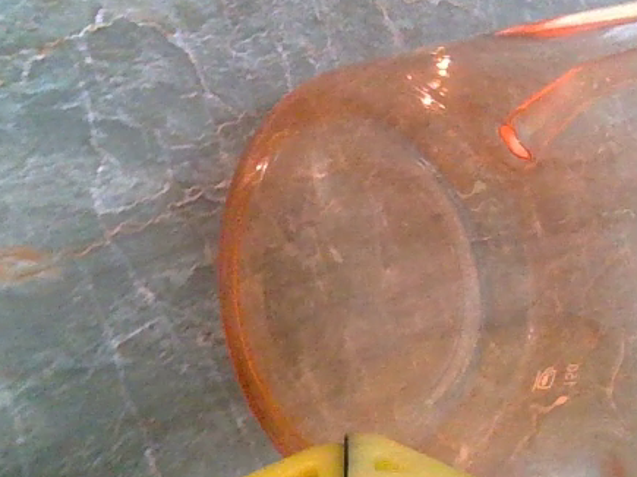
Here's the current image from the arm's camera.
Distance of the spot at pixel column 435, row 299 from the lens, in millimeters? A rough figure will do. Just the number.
159
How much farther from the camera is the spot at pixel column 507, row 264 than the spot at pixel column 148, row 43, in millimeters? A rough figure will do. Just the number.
63
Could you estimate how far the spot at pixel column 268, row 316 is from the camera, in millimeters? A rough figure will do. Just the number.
126
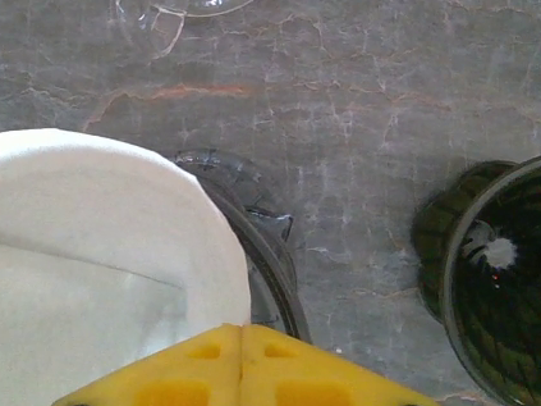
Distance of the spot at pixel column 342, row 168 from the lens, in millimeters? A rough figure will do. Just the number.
277
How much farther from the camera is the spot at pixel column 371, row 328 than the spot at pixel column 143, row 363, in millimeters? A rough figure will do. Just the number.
206
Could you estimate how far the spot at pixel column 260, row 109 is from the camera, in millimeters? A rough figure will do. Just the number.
277
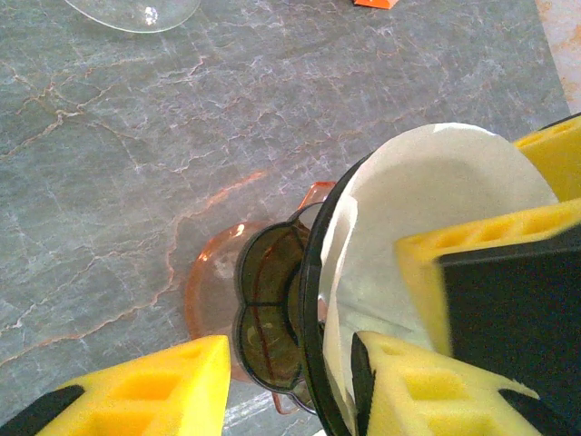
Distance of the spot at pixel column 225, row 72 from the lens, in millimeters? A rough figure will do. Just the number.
274
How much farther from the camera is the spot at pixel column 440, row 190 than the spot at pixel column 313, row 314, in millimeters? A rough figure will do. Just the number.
38
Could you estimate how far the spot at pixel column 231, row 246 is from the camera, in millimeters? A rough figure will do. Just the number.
249
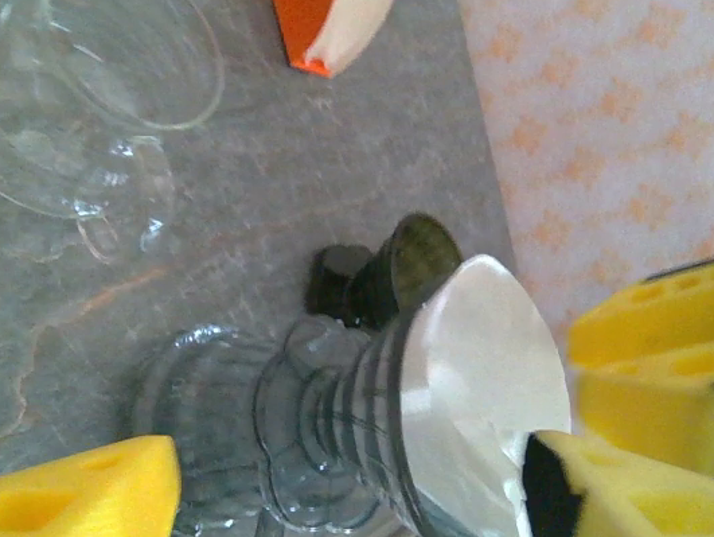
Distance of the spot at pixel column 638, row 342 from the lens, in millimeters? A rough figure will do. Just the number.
171
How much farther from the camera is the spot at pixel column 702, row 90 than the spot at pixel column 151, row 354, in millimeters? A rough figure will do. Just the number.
346
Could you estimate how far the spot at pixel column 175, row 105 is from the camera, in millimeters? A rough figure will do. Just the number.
333
